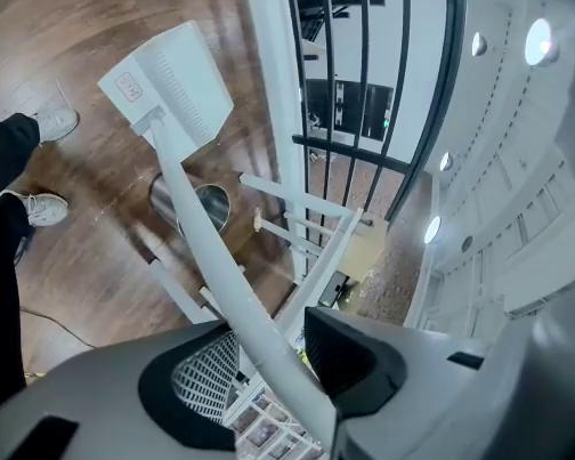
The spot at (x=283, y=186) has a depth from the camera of 1001 millimeters.
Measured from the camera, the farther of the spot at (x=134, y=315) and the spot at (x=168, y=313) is the spot at (x=168, y=313).
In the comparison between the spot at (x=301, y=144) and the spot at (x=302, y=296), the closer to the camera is the spot at (x=302, y=296).
